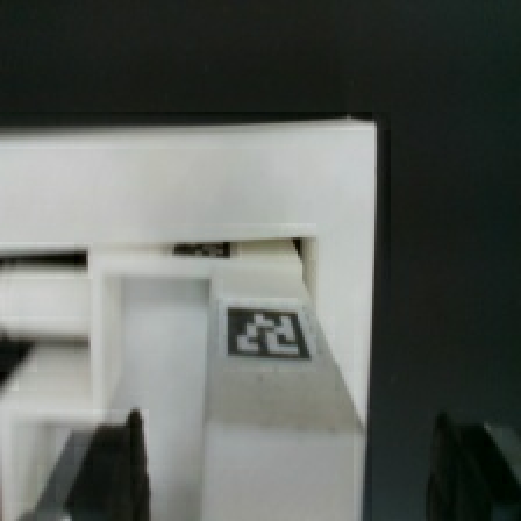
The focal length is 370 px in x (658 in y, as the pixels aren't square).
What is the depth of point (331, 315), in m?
0.13
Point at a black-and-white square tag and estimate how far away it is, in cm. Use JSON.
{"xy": [263, 333], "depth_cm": 9.1}
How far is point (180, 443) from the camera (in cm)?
15.6
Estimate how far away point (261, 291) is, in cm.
10.9
